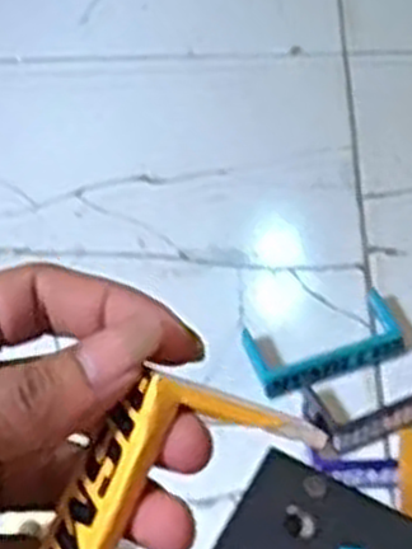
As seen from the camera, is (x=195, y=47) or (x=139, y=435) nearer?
(x=139, y=435)

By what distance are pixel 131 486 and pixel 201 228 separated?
578 millimetres

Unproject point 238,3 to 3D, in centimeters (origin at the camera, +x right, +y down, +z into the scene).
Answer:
(3.4, -27.3, 98.1)

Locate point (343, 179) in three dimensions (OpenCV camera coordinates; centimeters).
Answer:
(11.3, -7.8, 82.6)

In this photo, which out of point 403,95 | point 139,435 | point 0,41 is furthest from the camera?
point 0,41

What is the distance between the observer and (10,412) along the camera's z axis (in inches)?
9.02

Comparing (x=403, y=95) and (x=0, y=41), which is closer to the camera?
(x=403, y=95)

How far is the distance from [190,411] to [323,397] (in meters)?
0.470

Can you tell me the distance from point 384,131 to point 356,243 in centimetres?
12.6

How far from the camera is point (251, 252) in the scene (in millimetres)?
793

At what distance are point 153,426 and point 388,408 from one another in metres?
0.468

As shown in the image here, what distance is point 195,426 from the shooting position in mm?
243

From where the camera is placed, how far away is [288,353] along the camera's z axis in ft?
2.344

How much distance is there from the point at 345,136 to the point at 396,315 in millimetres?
191

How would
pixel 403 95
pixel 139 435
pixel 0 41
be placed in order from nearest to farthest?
pixel 139 435, pixel 403 95, pixel 0 41

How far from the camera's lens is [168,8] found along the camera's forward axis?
98.4 centimetres

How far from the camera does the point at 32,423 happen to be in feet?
0.757

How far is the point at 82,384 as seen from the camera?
0.236 meters

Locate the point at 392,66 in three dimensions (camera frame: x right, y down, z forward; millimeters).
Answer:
(170, -189, 904)

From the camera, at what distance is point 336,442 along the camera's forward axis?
67.3 cm

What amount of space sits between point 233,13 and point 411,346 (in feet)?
1.364

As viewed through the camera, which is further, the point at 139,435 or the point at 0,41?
the point at 0,41

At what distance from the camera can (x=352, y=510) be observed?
0.511 m
